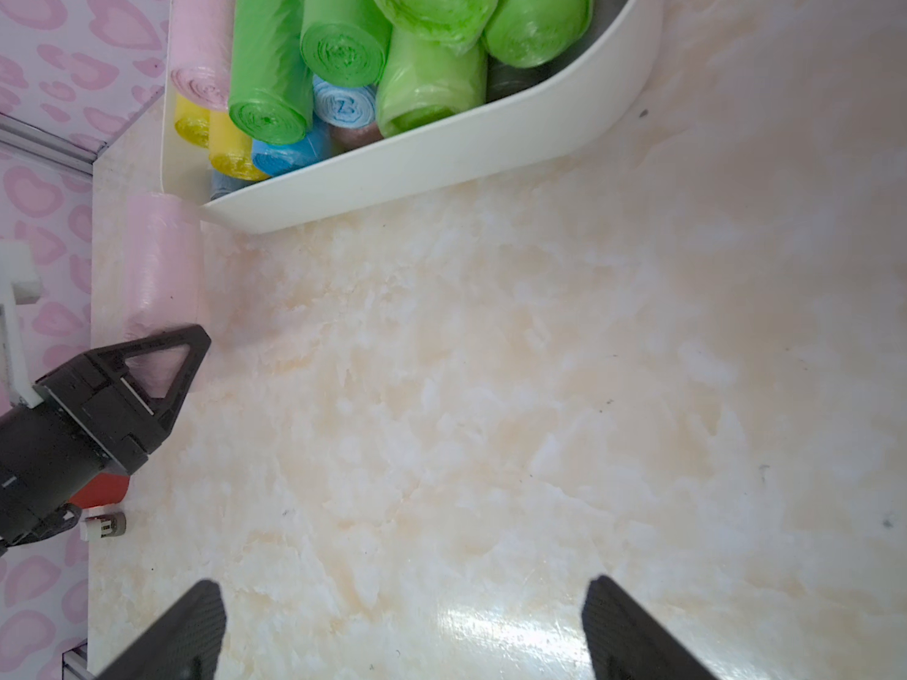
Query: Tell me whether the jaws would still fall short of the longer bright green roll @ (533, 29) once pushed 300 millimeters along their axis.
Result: no
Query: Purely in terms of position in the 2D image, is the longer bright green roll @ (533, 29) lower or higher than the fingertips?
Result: The longer bright green roll @ (533, 29) is higher in the 2D image.
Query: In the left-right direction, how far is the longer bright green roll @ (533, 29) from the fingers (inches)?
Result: Something like 2.3 inches to the right.
